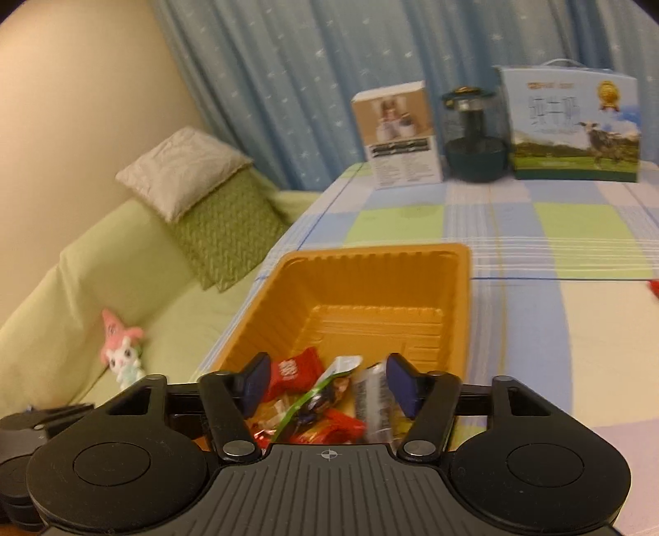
The surface at 186,297 is at a depth of 1191 mm.
Of the two, the surface at 125,268 and the surface at 319,36, the one nearest the camera is the surface at 319,36.
In terms of distance to the camera, between the surface at 248,256 and the surface at 333,69 the larger belongs to the surface at 248,256.
